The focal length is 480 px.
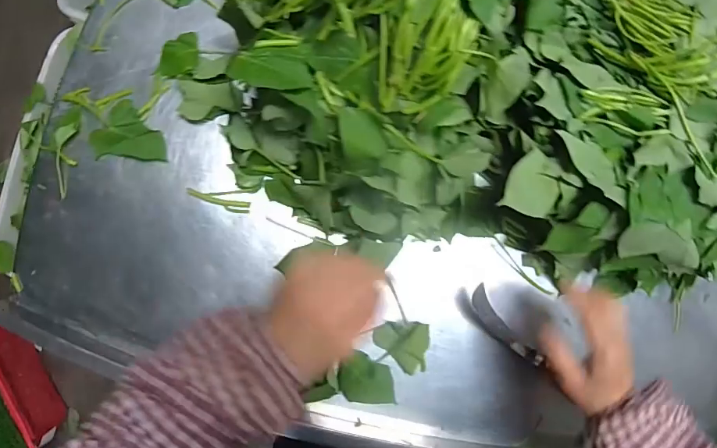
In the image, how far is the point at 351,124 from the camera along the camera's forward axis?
37.4 cm

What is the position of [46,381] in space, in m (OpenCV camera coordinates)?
(-0.950, 0.466, 1.162)

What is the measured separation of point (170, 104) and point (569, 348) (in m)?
0.460

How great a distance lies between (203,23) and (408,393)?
1.540 ft

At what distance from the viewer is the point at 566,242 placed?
0.420m

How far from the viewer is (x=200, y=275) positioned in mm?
489

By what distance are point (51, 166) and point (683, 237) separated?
67.3cm

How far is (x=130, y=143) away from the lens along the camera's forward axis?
467mm

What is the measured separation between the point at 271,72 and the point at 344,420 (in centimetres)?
36.4

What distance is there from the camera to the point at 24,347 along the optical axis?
1.108 metres

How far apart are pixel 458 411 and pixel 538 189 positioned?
10.85 inches

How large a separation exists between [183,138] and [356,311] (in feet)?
0.870

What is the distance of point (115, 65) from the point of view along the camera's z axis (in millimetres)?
473

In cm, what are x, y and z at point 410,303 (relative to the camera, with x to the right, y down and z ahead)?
(5.5, 8.6, 51.2)

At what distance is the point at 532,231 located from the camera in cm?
51.4

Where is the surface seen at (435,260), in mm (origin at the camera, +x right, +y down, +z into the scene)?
(82, 40, 511)

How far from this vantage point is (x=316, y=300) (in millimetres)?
360

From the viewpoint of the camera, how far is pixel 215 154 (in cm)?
48.4
